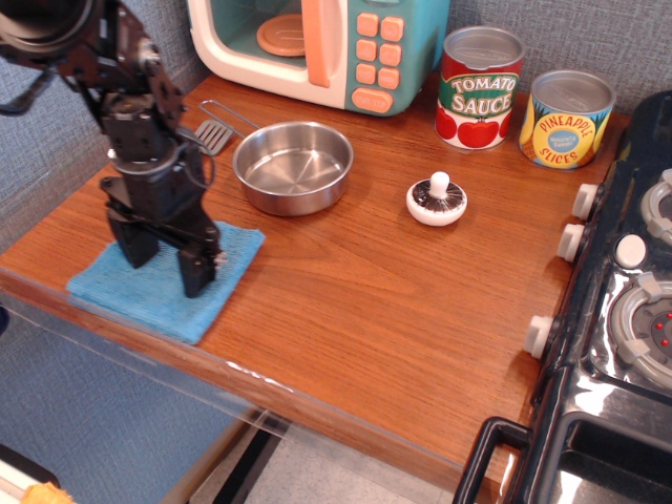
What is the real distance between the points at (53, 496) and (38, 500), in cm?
0.6
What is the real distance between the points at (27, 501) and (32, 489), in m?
0.005
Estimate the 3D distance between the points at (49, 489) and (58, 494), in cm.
0.4
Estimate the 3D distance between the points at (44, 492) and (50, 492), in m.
0.003
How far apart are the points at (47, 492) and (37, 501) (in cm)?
0.5
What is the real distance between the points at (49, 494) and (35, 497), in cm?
0.6
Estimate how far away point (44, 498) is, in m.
0.256
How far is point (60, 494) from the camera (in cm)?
25.7
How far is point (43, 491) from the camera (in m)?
0.257
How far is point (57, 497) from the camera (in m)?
0.256
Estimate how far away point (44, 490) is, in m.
0.258
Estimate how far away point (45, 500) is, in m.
0.255
